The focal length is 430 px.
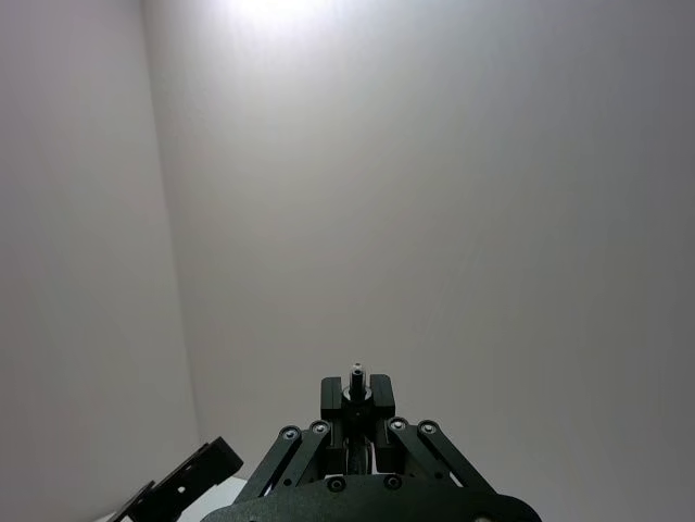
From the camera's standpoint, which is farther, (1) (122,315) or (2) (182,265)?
(2) (182,265)

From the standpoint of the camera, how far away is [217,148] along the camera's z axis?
31.44 inches

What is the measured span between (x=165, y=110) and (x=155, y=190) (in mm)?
175

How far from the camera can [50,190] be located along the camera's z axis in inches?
27.24

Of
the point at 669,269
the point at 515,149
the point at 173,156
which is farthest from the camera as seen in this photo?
the point at 173,156

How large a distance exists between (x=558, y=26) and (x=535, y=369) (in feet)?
1.215

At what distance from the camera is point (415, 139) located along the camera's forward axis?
556 millimetres

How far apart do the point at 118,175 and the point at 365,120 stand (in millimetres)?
497

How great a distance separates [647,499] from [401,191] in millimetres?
431

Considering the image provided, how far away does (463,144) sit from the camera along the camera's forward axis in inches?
20.41

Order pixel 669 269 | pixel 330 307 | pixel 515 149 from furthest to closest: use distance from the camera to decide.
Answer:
pixel 330 307
pixel 515 149
pixel 669 269

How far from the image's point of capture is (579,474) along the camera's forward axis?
0.465m

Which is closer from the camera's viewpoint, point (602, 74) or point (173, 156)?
point (602, 74)

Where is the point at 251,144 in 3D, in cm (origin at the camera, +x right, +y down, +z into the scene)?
(-16.2, -20.4, 74.3)

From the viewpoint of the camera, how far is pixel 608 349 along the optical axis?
1.438 feet

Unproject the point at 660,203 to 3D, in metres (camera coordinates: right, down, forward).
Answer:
(0.299, -0.055, 0.401)

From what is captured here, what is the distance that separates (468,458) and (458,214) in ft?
1.026

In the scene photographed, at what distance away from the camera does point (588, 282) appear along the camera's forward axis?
44.6 cm

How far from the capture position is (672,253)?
15.65 inches

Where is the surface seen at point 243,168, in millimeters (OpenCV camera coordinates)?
(-179, -166, 760)

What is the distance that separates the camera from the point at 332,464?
0.147 m

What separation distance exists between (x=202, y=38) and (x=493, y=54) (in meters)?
0.566

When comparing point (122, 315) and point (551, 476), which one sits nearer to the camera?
point (551, 476)
